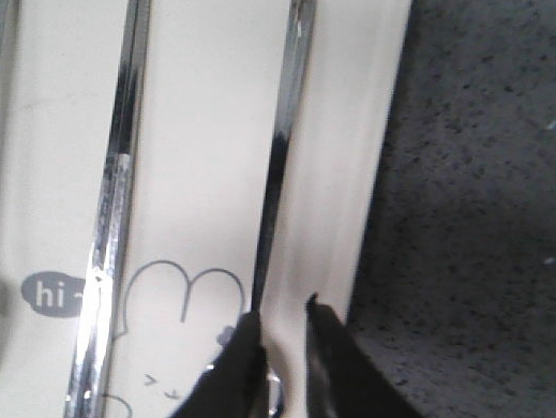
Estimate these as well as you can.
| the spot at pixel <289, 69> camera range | 20.6 cm |
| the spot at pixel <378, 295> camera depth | 20.9 cm |
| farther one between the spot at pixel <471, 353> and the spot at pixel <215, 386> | the spot at pixel <471, 353> |
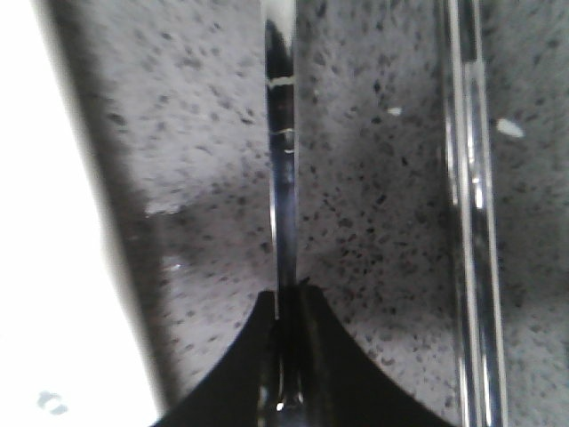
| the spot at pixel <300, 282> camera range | 13.2 cm |
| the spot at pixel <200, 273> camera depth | 13.3 cm |
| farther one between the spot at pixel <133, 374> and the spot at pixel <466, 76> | the spot at pixel <133, 374> |
